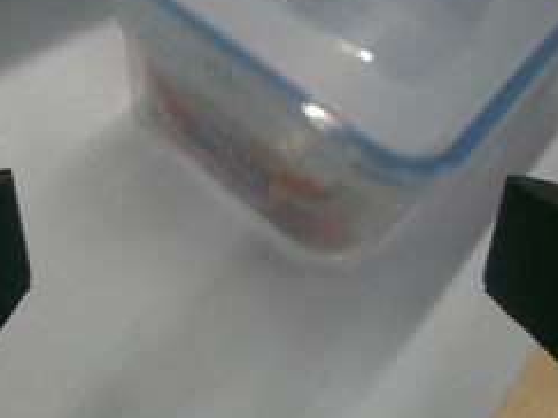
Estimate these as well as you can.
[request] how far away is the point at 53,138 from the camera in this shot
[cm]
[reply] The camera is 18.3 cm from the point at 53,138.
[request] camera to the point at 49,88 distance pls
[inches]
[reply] Somewhere near 7.7 in.
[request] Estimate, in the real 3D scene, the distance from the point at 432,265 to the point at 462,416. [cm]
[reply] Looks like 5.2 cm.
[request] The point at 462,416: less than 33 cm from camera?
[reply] yes
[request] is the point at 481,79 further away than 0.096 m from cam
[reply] yes
